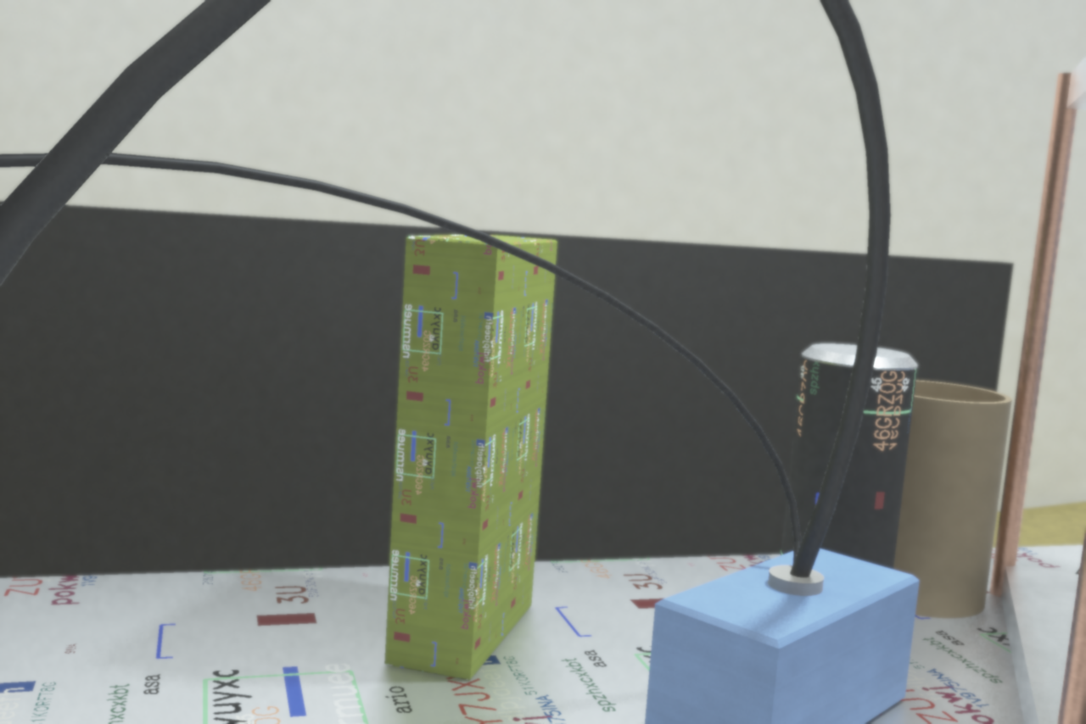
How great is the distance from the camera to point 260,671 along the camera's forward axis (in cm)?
44.2

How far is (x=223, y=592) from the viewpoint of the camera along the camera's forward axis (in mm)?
524

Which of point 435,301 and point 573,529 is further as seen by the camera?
point 573,529

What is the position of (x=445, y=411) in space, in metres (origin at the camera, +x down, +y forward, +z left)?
(0.020, 0.434, 0.038)

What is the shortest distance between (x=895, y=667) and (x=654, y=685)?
0.356 ft

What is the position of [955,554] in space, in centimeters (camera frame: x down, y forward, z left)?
(9.6, 55.2, -20.6)

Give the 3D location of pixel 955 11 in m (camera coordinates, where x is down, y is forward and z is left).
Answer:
(-1.173, 3.693, -1.380)

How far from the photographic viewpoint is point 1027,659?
0.464m

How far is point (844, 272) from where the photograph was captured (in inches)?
40.59

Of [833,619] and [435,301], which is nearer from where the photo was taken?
[833,619]

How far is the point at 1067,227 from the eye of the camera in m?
4.159

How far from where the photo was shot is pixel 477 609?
44.4 cm

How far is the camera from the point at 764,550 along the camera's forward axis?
105.3cm

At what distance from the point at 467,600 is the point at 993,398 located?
0.311m

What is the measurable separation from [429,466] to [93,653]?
0.157 meters

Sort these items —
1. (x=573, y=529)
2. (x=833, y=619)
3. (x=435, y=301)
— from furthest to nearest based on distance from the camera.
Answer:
(x=573, y=529) → (x=435, y=301) → (x=833, y=619)

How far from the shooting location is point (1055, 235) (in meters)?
0.567

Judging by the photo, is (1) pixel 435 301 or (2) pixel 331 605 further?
(2) pixel 331 605

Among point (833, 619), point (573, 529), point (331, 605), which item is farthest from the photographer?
point (573, 529)

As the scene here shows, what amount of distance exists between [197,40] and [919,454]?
1.463ft

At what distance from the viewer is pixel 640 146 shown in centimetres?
316.3

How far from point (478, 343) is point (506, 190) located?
8.492 ft

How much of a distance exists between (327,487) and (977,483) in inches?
21.50
